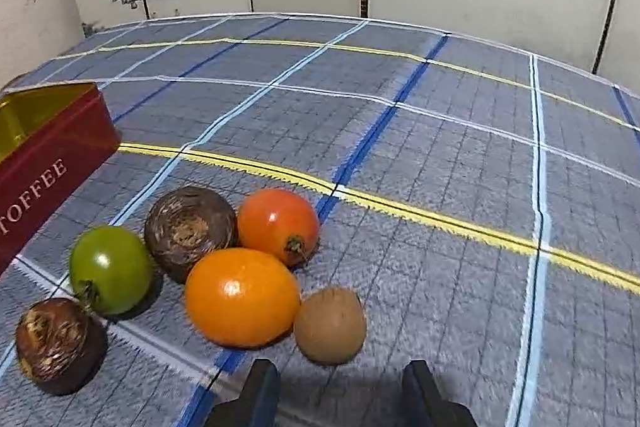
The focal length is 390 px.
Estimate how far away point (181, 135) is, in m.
0.237
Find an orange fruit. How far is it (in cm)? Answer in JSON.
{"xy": [241, 297], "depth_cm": 12.0}
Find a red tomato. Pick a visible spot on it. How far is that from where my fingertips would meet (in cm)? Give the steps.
Where the fingertips would meet: pixel (341, 378), depth ≈ 12.9 cm
Red tomato: pixel (277, 226), depth ≈ 14.4 cm
Ahead = object depth - fingertip depth = 14.4 - 12.9 = 1.5 cm
Right of the fingertips ≈ -2.4 cm
Down from the fingertips ≈ -5.3 cm
Straight-line distance = sqrt(ahead^2 + right^2 + down^2) = sqrt(1.5^2 + (-2.4)^2 + (-5.3)^2) = 6.0 cm
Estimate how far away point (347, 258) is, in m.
0.164
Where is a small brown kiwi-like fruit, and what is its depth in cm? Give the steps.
Location: (329, 325)
Edges: (330, 286), (330, 366)
Size in pixels = 366 - 286 = 80 px
Physical size ≈ 2.6 cm
Distance = focal length * physical size / size in pixels = 390 * 2.6 / 80 = 12.7 cm
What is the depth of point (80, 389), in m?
0.124
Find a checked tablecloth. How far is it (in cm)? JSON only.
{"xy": [467, 157], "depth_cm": 21.4}
